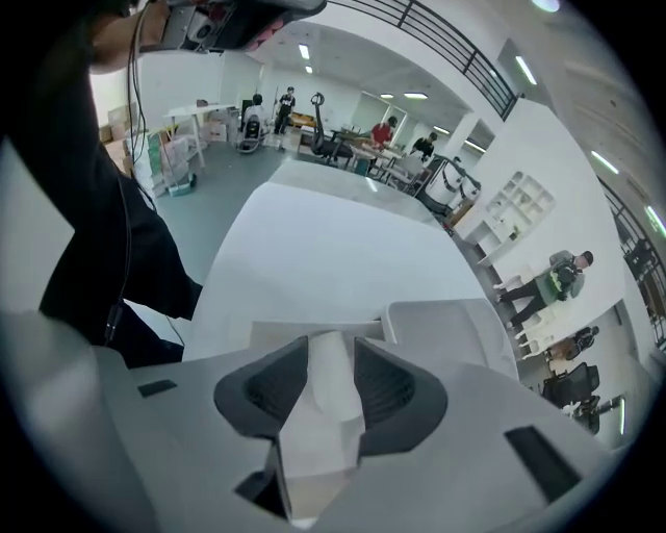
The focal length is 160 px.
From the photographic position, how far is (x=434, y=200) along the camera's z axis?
2803mm

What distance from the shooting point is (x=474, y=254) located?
2544 millimetres

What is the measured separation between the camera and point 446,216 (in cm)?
311.2

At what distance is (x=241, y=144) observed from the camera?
2.005 meters

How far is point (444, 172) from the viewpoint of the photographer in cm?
242.9

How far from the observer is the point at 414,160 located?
82.12 inches

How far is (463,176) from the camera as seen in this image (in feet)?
7.758

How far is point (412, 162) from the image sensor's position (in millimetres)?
2104
